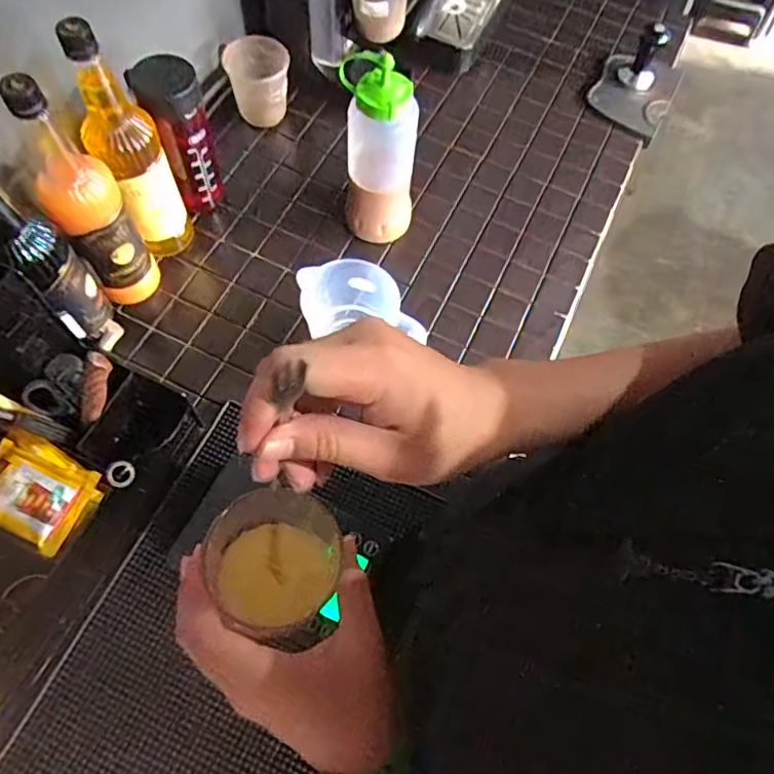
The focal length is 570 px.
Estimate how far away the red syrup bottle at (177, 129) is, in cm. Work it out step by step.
Edges: (149, 55), (221, 201)
Real size ≈ 20.1 cm
Apparent size = √((221 − 149)² + (201 − 55)²) = 163 px
Depth = focal length × real size ÷ apparent size = 570 × 20.1 ÷ 163 = 70.3 cm
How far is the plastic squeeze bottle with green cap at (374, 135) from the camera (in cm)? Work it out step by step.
Edges: (376, 51), (386, 244)
Real size ≈ 23.0 cm
Apparent size = √((386 − 376)² + (244 − 51)²) = 193 px
Depth = focal length × real size ÷ apparent size = 570 × 23.0 ÷ 193 = 67.9 cm
